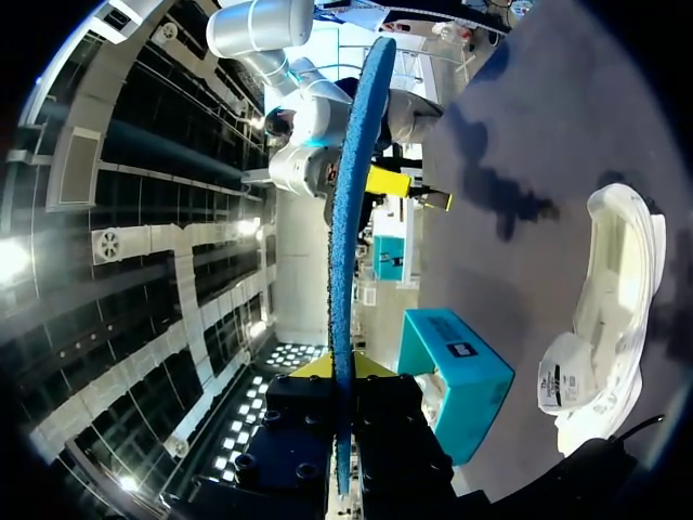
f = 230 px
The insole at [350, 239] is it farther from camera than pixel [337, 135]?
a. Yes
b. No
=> b
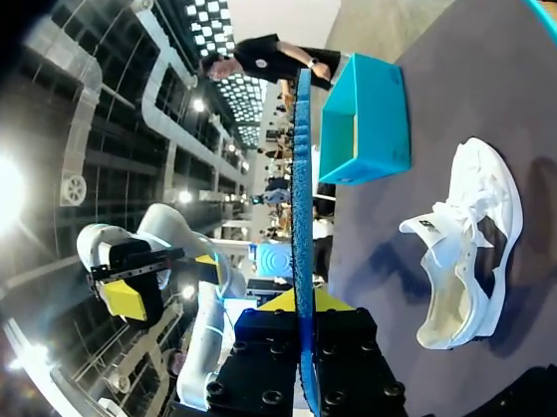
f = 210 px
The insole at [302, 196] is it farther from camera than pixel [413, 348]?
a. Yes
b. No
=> b
